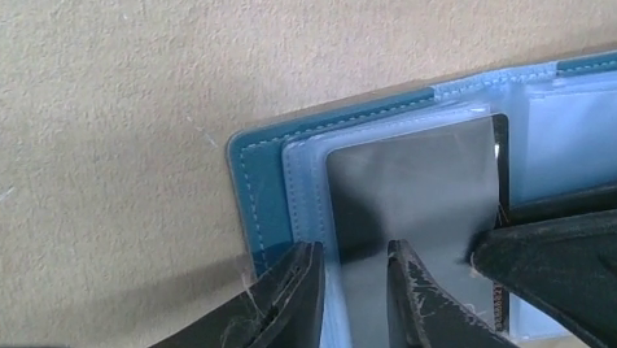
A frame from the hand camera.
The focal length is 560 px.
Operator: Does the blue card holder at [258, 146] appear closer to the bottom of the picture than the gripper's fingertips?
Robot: No.
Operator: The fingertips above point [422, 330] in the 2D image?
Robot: Yes.
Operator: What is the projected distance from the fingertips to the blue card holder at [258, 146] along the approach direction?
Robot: 15 mm.
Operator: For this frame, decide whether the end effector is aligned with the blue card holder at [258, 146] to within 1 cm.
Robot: No.
